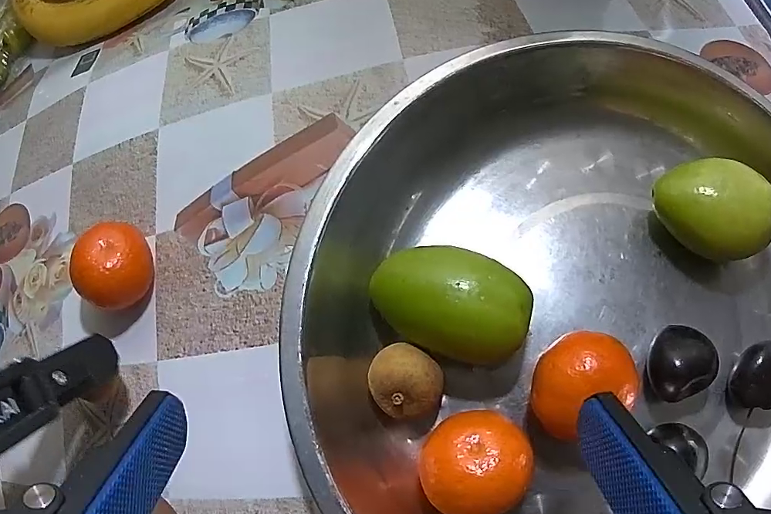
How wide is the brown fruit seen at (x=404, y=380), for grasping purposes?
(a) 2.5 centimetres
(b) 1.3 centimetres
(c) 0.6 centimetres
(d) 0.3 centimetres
a
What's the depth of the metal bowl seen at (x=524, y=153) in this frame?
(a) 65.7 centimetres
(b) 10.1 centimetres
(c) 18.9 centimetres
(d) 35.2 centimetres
c
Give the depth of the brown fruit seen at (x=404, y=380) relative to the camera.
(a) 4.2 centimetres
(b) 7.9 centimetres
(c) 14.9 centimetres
c
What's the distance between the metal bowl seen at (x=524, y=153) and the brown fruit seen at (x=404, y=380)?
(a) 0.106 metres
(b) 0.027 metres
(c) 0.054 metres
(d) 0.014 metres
a
